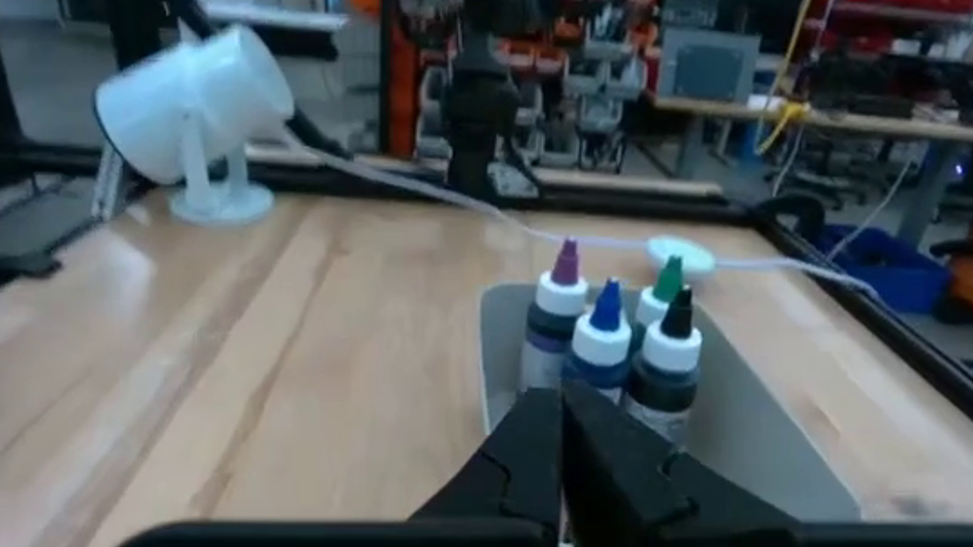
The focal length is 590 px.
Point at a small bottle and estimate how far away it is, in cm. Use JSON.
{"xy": [665, 367], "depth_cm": 28.1}
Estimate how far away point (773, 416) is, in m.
0.284
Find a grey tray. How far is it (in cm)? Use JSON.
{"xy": [748, 441], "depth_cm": 29.7}
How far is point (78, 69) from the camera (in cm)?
369.0
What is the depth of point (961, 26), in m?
3.251
